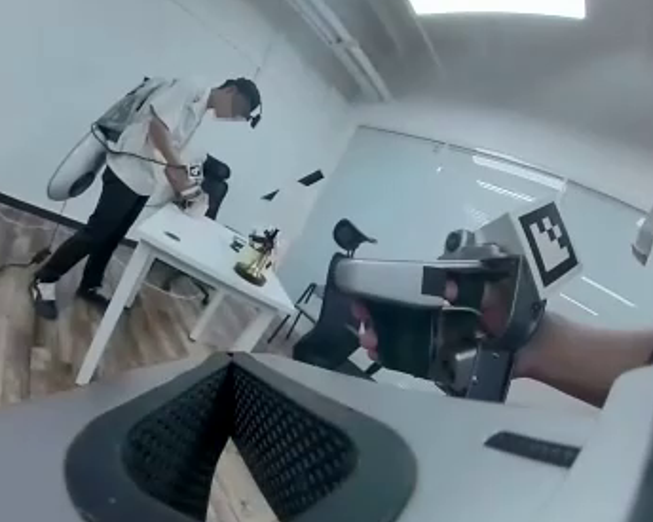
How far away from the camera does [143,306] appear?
5.419ft

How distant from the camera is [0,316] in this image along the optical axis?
28.96 inches

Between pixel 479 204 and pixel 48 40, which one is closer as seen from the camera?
pixel 48 40

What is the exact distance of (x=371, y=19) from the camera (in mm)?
2489

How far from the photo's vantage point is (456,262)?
0.706ft

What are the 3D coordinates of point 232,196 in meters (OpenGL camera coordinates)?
(-0.917, 0.640, -2.699)

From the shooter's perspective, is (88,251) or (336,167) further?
(336,167)

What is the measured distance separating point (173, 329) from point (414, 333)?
182.2cm

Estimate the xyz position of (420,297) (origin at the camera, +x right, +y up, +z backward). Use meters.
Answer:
(0.066, -0.026, -0.211)

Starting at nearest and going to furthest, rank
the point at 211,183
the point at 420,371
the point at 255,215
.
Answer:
the point at 420,371
the point at 211,183
the point at 255,215

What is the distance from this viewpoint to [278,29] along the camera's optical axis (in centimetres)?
220.8

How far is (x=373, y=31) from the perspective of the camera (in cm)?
264.5

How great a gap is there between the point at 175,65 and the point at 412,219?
2.442 metres

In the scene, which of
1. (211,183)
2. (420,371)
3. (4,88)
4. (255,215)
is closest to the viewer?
(420,371)

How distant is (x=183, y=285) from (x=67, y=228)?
1129 millimetres

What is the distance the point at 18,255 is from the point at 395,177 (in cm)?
313.7

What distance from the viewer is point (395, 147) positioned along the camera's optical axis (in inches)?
112.93

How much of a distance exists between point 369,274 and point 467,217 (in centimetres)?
250.0

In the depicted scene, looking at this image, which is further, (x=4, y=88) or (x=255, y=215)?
(x=255, y=215)

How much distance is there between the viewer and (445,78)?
2.689 meters

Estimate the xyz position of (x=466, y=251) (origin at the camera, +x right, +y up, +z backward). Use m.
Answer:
(0.119, 0.006, -0.252)

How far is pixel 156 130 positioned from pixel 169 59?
51.02 inches

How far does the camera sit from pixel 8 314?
0.777m
